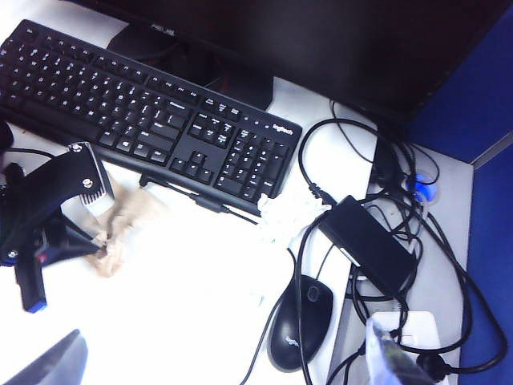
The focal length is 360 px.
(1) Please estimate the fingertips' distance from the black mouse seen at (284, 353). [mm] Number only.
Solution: 337
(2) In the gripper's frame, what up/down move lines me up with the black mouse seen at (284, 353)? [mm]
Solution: 279 down
